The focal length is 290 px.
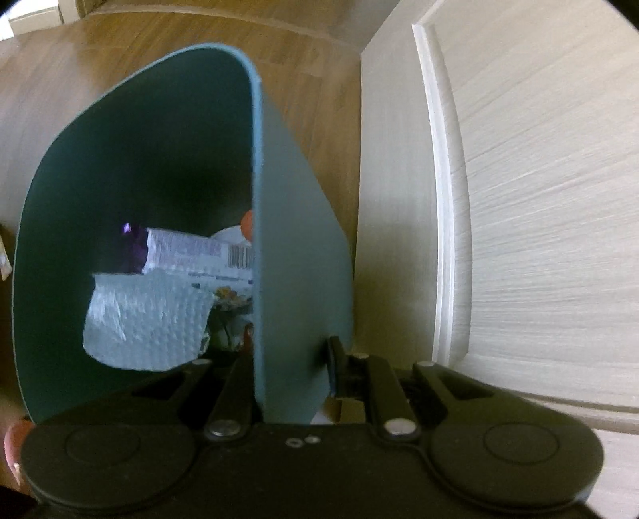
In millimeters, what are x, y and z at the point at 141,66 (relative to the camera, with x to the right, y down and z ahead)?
(-347, -405, 420)

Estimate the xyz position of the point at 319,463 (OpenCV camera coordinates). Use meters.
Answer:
(0.000, 0.033, 0.046)

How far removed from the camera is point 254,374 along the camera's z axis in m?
0.081

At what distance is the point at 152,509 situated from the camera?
31 mm

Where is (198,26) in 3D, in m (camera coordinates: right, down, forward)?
(-0.264, -0.539, 0.465)

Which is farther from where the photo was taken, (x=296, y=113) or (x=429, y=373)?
(x=296, y=113)

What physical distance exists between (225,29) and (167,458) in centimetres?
73.6

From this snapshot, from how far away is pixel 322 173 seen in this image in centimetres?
50.1

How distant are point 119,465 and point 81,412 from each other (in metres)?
0.023

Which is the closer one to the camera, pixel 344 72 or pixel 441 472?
pixel 441 472

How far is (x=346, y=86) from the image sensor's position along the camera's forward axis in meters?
0.548

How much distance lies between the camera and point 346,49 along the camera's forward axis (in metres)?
0.567

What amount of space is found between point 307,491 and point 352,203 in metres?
0.501

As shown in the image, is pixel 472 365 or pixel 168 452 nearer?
pixel 168 452

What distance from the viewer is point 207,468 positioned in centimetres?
4.2

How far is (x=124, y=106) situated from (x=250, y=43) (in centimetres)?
54.4

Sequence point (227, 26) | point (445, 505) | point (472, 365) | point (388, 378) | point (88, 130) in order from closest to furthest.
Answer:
point (445, 505) → point (388, 378) → point (88, 130) → point (472, 365) → point (227, 26)

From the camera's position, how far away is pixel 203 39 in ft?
1.523

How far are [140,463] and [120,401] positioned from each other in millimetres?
24

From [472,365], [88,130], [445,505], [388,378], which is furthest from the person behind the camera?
[472,365]

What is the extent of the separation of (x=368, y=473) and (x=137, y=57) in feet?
2.324

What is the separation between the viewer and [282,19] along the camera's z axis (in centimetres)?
52.9

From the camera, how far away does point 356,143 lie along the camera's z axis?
53.3 centimetres
